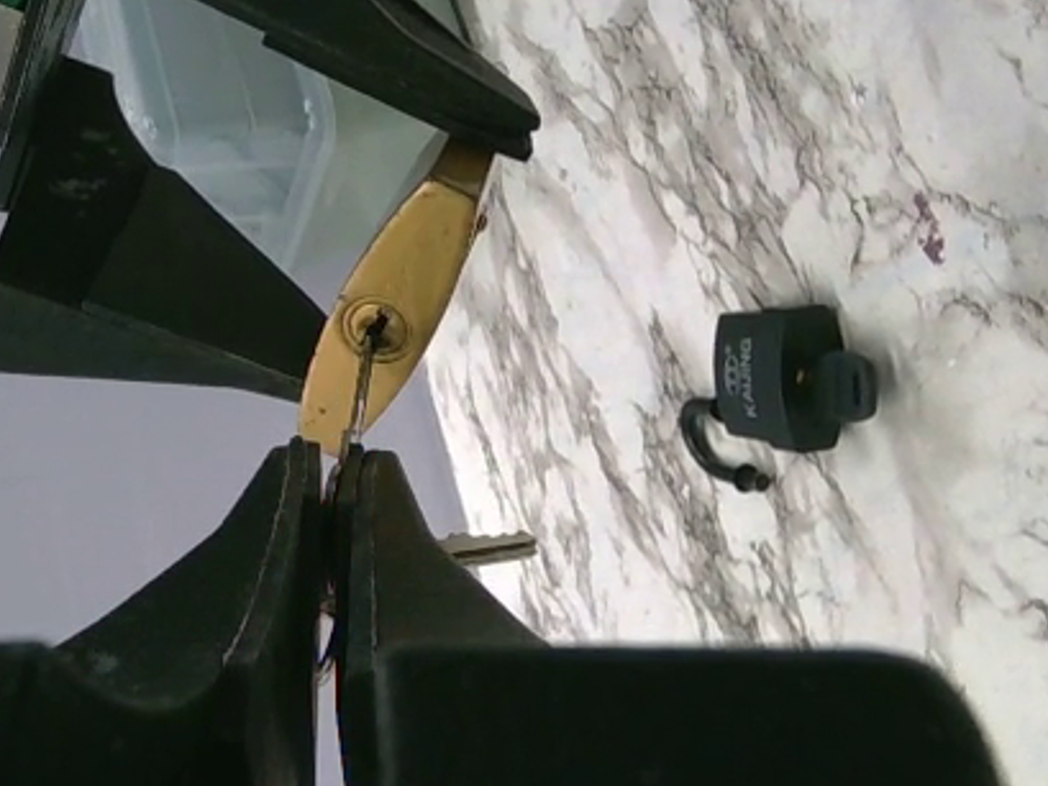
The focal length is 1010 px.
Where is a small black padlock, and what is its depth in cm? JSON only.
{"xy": [782, 375], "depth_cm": 38.0}
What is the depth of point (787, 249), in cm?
40.6
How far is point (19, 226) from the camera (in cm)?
19.3
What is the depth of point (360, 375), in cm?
16.9
